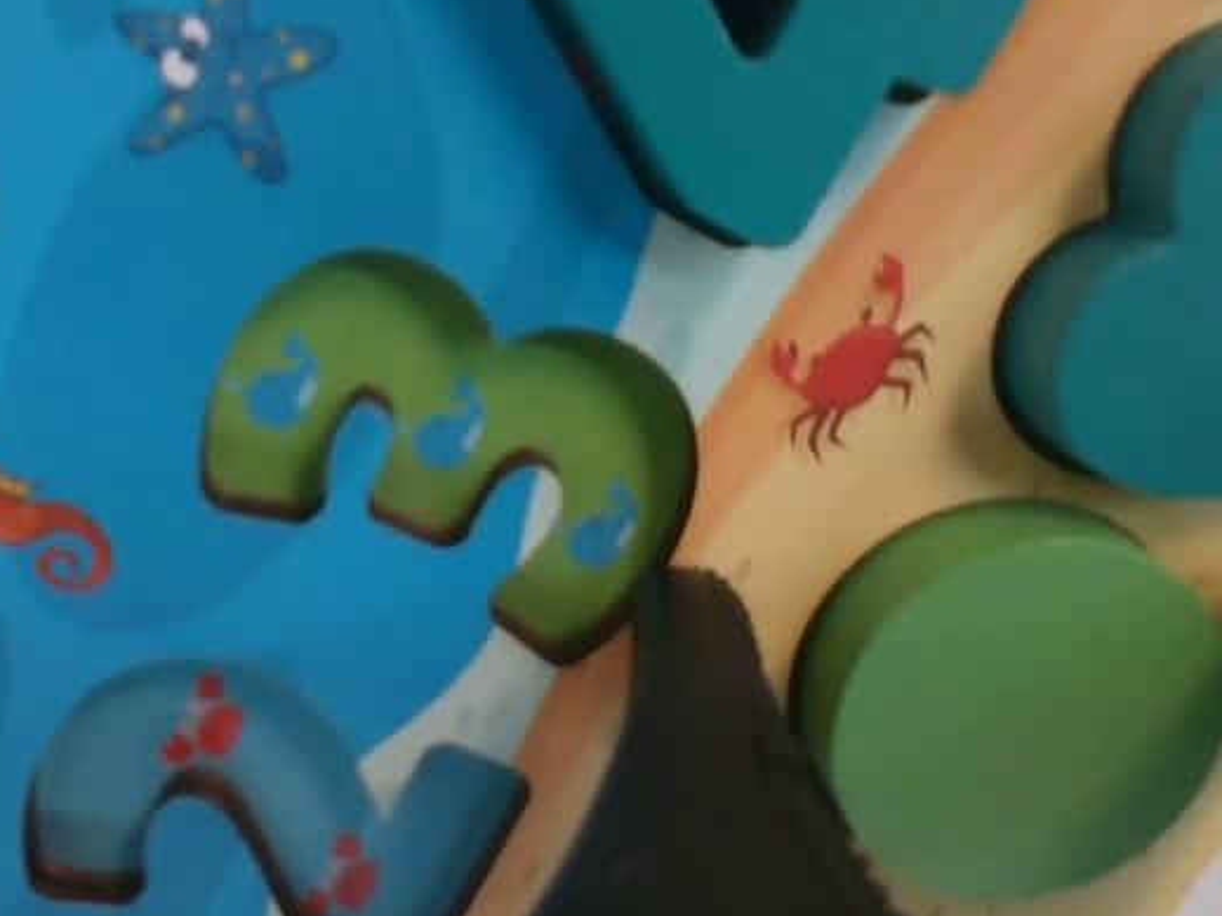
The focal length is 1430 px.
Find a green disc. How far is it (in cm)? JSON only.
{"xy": [1023, 698], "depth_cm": 12.1}
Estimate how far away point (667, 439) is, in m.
0.120
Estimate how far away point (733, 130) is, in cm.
10.5
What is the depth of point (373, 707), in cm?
12.6
